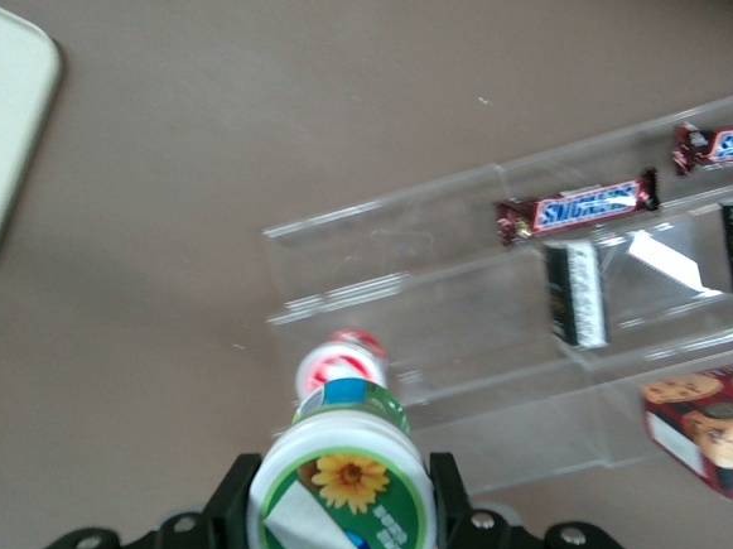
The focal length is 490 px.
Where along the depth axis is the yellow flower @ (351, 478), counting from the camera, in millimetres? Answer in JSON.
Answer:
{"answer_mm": 133}
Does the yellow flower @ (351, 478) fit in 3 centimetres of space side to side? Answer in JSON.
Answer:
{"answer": true}
